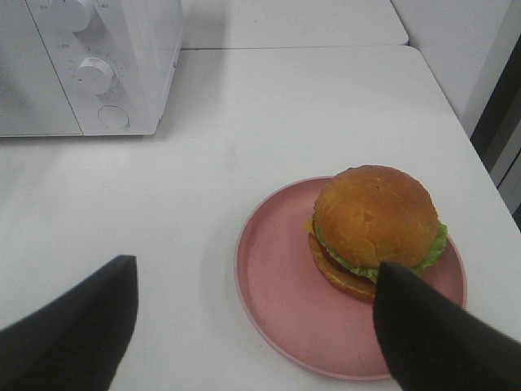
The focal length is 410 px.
**camera to the burger seen at (376, 229) distance pls**
From the lens, the burger seen at (376, 229) is about 32.1 centimetres away.

**Gripper pointing at the burger seen at (376, 229) with under 5 centimetres of offset from its axis?**
no

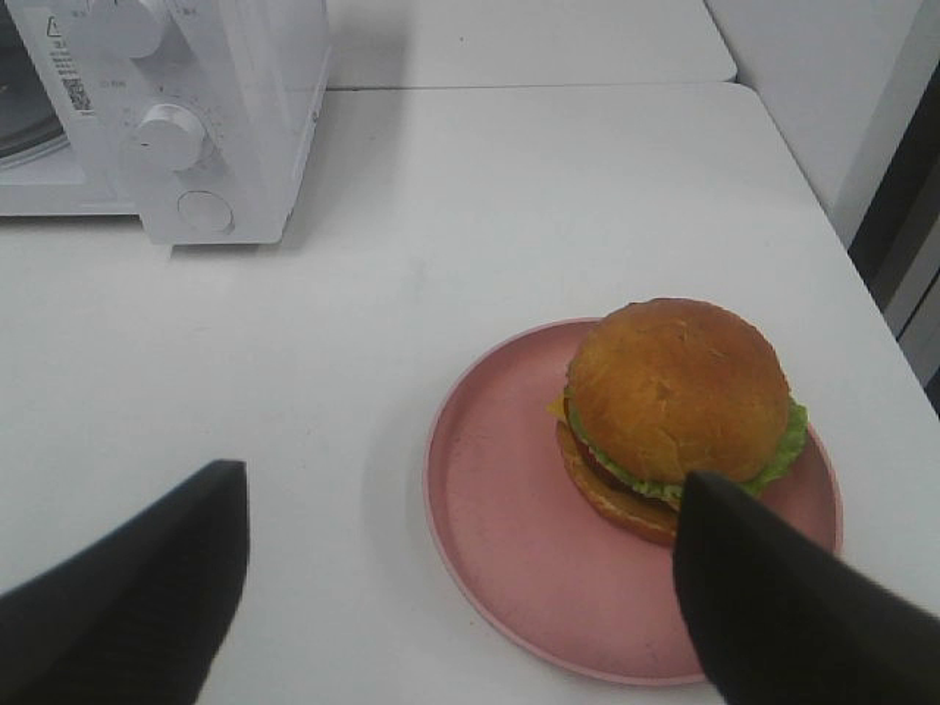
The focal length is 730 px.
**camera to the pink plate seen at (507, 507) distance pls**
From the lens, the pink plate seen at (507, 507) is about 38.6 centimetres away.

